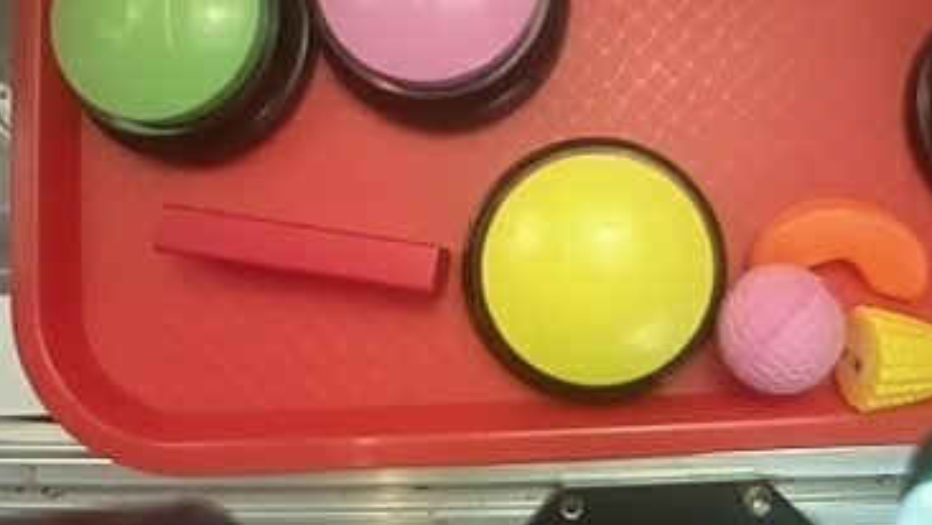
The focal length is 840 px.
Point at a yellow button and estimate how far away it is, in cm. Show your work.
Location: (594, 261)
Edges: (467, 270), (721, 270)
Size in the image = 721 - 467 = 254 px
True size ≈ 7.7 cm
Depth = focal length * true size / size in the image = 840 * 7.7 / 254 = 25.5 cm
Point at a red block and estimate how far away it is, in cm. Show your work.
Location: (304, 251)
Edges: (156, 227), (443, 272)
Size in the image = sqrt((443 - 156)^2 + (272 - 227)^2) = 291 px
True size ≈ 9.4 cm
Depth = focal length * true size / size in the image = 840 * 9.4 / 291 = 27.1 cm
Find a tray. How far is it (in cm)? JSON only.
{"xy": [836, 118], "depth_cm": 28.5}
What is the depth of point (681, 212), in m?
0.251
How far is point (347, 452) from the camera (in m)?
0.268
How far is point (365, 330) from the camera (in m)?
0.281
